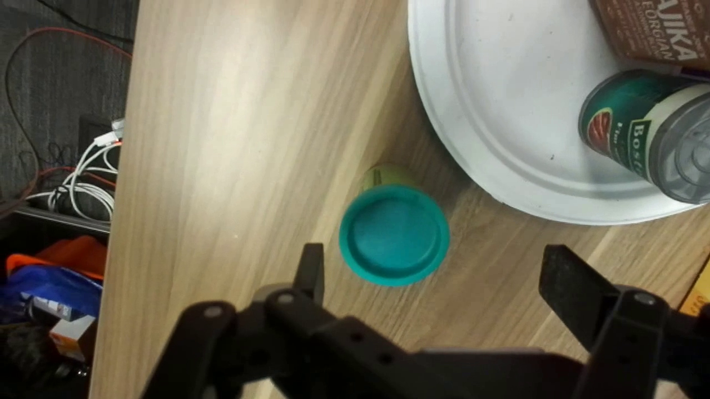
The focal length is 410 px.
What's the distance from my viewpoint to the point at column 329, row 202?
24.0 cm
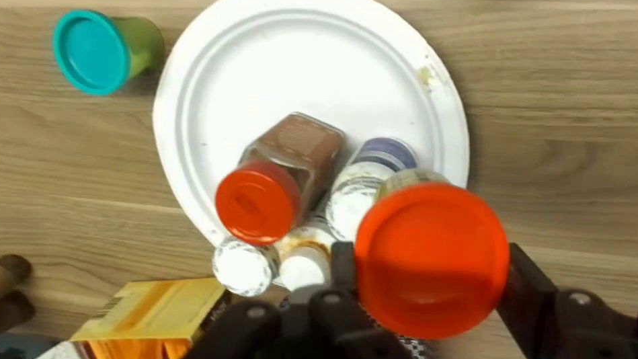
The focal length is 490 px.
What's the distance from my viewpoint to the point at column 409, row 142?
33.1 cm
